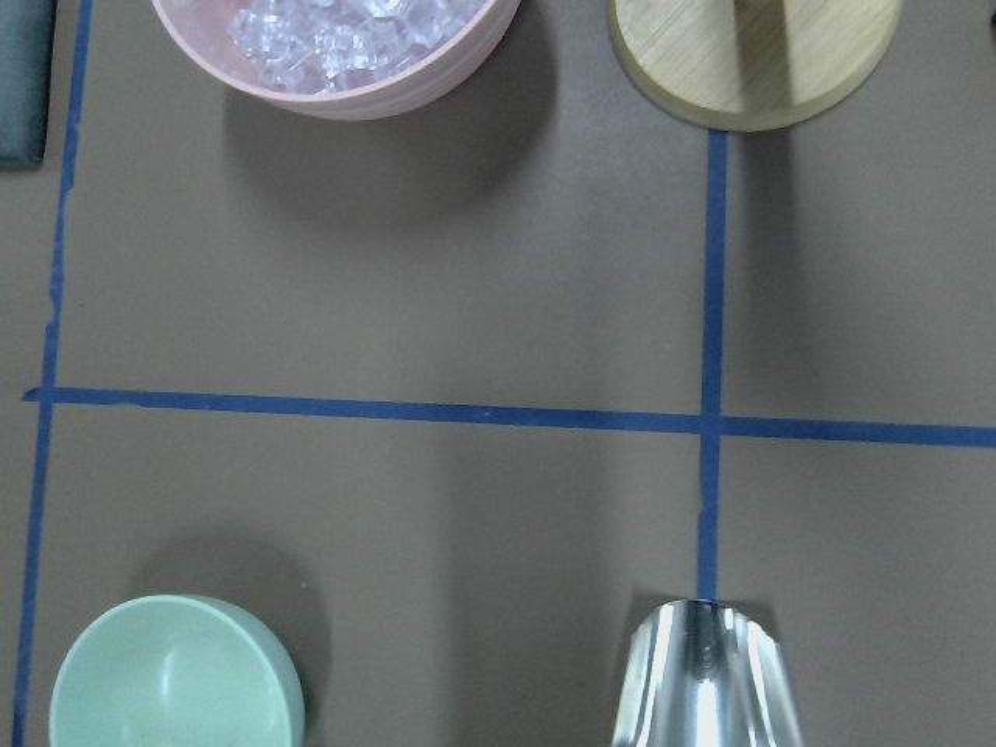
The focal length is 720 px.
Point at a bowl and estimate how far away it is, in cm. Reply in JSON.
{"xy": [167, 669], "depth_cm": 41.3}
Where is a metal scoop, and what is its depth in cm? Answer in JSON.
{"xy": [707, 676], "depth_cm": 35.1}
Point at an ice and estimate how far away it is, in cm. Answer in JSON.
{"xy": [302, 45], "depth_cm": 39.7}
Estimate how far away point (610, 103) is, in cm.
40.1
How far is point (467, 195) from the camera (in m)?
0.41
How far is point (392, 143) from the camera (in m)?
0.42
